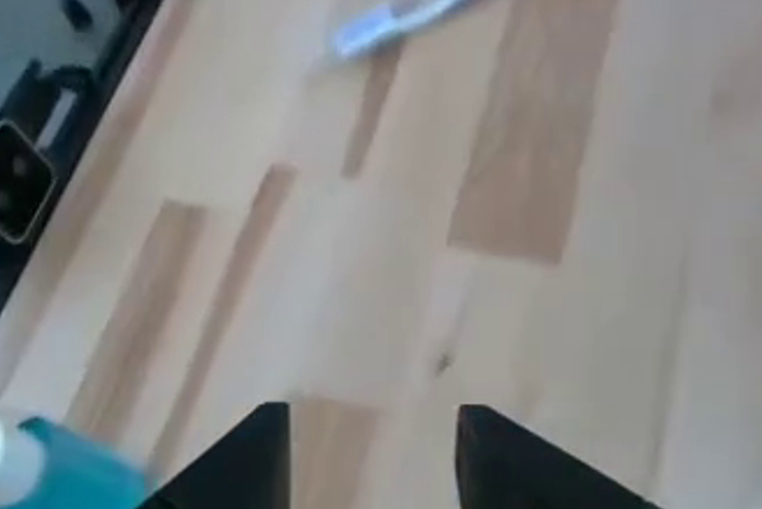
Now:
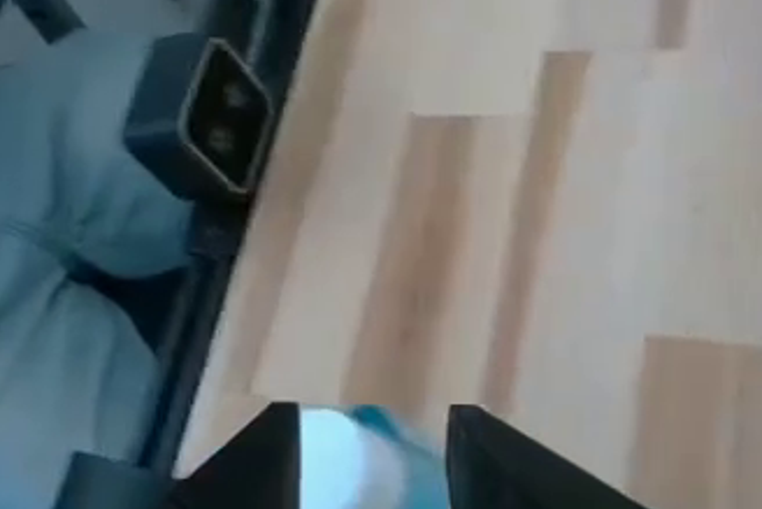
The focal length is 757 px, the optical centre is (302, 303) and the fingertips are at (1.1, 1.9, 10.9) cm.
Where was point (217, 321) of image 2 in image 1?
out of view
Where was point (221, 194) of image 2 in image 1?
[1, 242]
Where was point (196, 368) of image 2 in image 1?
out of view
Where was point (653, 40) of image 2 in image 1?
[341, 169]
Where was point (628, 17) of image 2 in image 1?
[328, 149]
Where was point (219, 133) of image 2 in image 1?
[1, 195]
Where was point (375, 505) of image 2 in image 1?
[11, 482]
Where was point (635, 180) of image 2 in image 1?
[305, 273]
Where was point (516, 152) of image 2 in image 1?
[231, 239]
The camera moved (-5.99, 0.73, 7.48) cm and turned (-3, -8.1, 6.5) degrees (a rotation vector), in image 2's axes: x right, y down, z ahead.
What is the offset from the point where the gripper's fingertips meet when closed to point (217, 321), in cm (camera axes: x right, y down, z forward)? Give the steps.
Match in image 1: out of view, so can't triangulate
Depth ≈ 27.6 cm
Right of the camera = (x - centre x) * depth / focal length = (217 - 302) * 27.6 / 757 = -3.1 cm
Down from the camera = (y - centre y) * depth / focal length = (321 - 303) * 27.6 / 757 = 0.7 cm
Offset = (right, down, depth) - fingertips = (-3.1, 0.7, 27.6) - (1.1, 1.9, 10.9) = (-4.2, -1.2, 16.7) cm
Is that point where the fingertips would close? no
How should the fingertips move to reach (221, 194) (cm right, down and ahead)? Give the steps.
Match in image 1: (1, 242)
Lens distortion: small
Corrected for the turn = (1, 242) rotated by (3, 8.1, -6.5) degrees = (111, 233)
Disparity in x = 111 - 221 = -110 px
Pixels from centre = 111 - 302 = -191 px
Depth = (focal length * move right - pixels from centre * move ahead) / disparity = (757 * (-5.99) - (-191) * 7.48) / (-110) = (-4534.43 - (-1428.68)) / (-110) = -3105.75 / (-110) = 28.2 cm
Right of the camera = (x - centre x) * depth / focal length = (221 - 302) * 28.2 / 757 = -3.0 cm
Down from the camera = (y - centre y) * depth / focal length = (194 - 303) * 28.2 / 757 = -4.1 cm
Offset = (right, down, depth) - fingertips = (-3.0, -4.1, 28.2) - (1.1, 1.9, 10.9) = (-4.1, -6.0, 17.3) cm
Is that point where the fingertips would close? no
